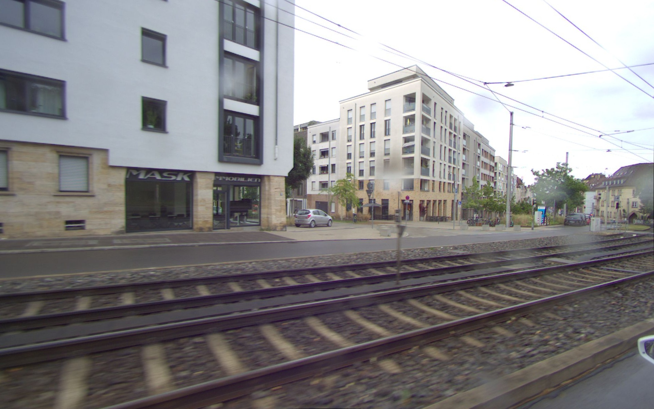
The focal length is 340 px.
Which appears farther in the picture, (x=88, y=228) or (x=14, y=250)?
(x=88, y=228)

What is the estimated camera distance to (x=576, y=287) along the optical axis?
607 cm

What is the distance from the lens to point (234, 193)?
971 inches

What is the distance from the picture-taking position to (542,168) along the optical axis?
51356 millimetres

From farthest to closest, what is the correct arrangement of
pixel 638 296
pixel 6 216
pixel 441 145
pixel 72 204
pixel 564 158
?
pixel 441 145 > pixel 564 158 > pixel 72 204 > pixel 6 216 > pixel 638 296

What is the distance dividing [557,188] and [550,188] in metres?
1.52

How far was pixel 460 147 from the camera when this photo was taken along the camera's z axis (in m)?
66.6

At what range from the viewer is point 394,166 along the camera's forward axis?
4955cm

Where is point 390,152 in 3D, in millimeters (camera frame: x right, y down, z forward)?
(9062, -7797, 50061)

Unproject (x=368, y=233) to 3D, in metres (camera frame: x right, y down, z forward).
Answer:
(2.26, 1.50, 19.32)

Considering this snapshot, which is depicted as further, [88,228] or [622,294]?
[88,228]

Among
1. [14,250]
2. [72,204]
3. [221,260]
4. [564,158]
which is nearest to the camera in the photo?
[221,260]

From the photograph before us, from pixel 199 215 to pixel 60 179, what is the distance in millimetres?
6033

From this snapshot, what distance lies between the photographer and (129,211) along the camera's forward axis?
19053 millimetres

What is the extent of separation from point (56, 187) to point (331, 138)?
48.8 metres

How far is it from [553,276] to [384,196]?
4375 cm

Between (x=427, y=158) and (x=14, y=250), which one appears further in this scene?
(x=427, y=158)

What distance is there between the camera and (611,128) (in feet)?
54.8

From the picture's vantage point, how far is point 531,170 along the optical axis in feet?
166

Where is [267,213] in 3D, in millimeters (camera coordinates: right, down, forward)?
(-3863, 404, 21001)

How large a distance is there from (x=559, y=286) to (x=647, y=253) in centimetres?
870

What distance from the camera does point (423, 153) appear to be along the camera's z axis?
48.6 meters

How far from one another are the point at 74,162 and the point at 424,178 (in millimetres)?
44482
